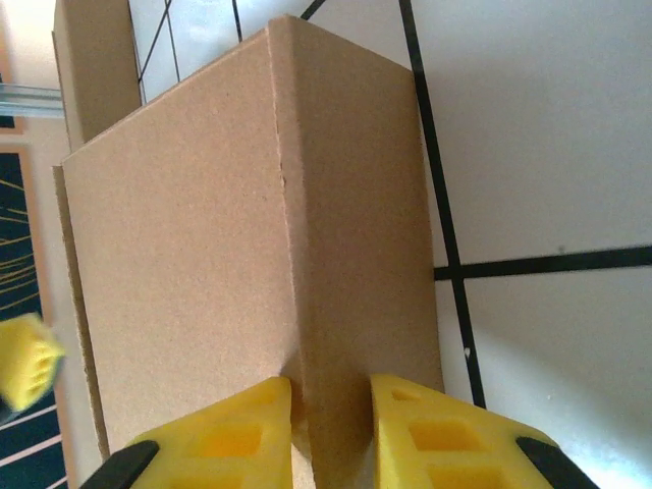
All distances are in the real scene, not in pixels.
[request] From the point at <278, 300>, how far is the point at <161, 108>? Tell me briefly.
[reply] That's roughly 6.4 cm.
[request] What's the as-the-crow-flies distance from the point at <138, 428> to the point at <365, 445>? Tell me briefly.
[reply] ~10.9 cm
[request] distance camera the point at <278, 300>
Tell me briefly.
[reply] Depth: 8.5 cm.
[request] distance camera the point at <132, 34>
Tell me briefly.
[reply] Around 36.4 cm.
[request] Estimate the camera's range to the point at <285, 444>. Tell me briefly.
[reply] Roughly 6.3 cm from the viewpoint.
[request] At what distance from the camera does the point at <500, 175> appear? Tell me briefly.
[reply] Looks like 9.6 cm.
[request] Which has more distance from the camera: the point at <138, 428> or the point at <365, 445>? Tell me briefly.
[reply] Looks like the point at <138, 428>.
